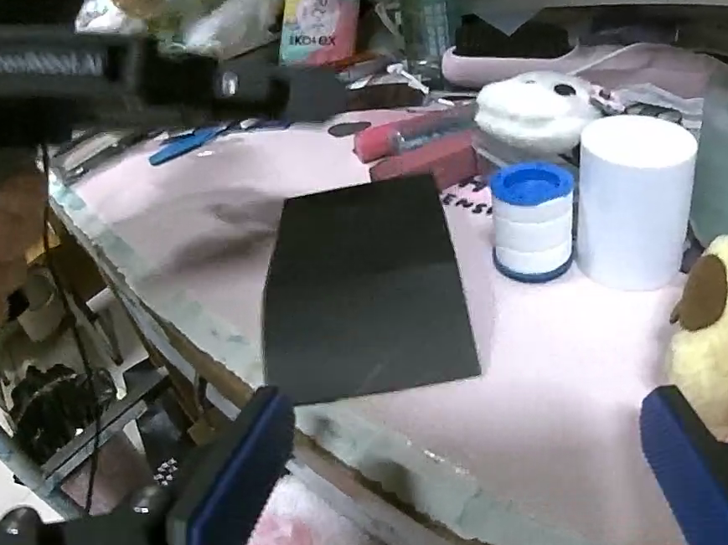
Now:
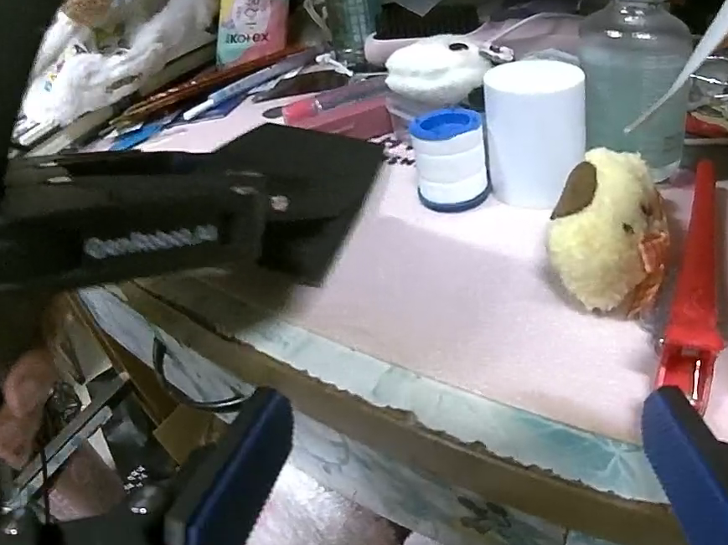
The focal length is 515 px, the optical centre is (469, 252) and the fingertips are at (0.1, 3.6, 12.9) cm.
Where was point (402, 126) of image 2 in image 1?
[487, 170]
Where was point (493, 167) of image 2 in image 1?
[582, 235]
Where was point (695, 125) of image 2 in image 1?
out of view
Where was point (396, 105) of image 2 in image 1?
[484, 145]
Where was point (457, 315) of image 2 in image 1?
[550, 428]
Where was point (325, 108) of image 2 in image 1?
[405, 143]
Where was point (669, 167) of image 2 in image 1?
out of view
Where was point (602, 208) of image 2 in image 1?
out of view
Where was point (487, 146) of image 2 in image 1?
[576, 211]
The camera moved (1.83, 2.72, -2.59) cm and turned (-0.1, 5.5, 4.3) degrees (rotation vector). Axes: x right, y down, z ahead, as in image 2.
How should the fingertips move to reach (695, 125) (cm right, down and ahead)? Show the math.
Match in image 1: out of view, so can't triangulate
Depth by eye ≈ 24.8 cm
Right of the camera ≈ 12.0 cm
Down from the camera ≈ -6.7 cm
Offset = (right, down, depth) - fingertips = (12.0, -6.7, 24.8) - (0.1, 3.6, 12.9) = (11.9, -10.3, 11.9) cm
Is that point where the fingertips would close? no
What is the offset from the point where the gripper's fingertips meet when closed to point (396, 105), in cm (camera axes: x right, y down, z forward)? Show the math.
Match in image 1: (484, 145)
Lens distortion: too large to triangulate
Depth by eye ≈ 24.6 cm
Right of the camera ≈ -3.6 cm
Down from the camera ≈ -7.3 cm
Offset = (right, down, depth) - fingertips = (-3.6, -7.3, 24.6) - (0.1, 3.6, 12.9) = (-3.7, -10.9, 11.7) cm
Is that point where the fingertips would close? no
